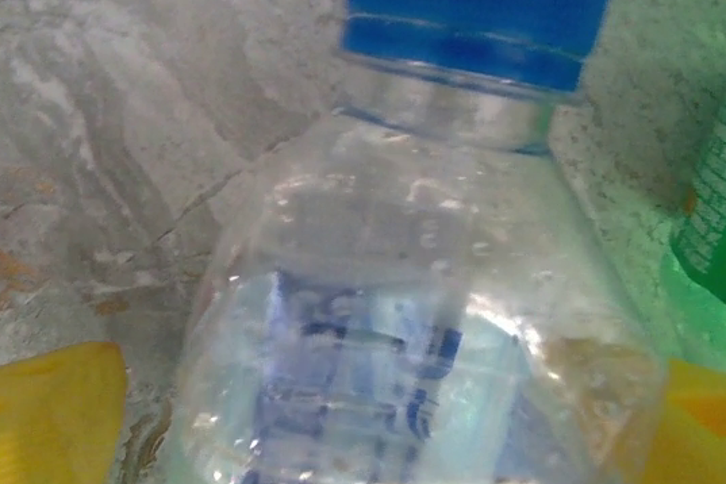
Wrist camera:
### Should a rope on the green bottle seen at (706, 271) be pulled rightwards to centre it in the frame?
no

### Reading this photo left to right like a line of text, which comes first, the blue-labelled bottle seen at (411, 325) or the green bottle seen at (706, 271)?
the blue-labelled bottle

